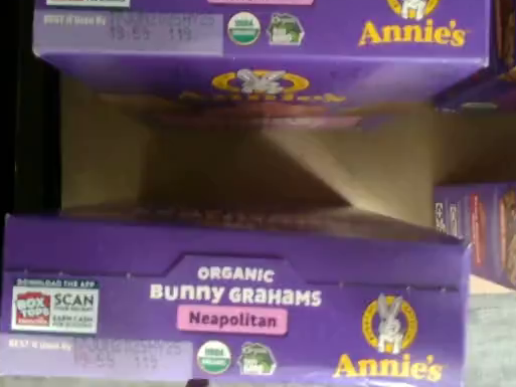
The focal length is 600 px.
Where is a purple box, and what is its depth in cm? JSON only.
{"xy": [114, 299], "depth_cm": 17.4}
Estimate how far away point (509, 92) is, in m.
0.310
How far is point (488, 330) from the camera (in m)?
0.440
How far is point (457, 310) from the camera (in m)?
0.174
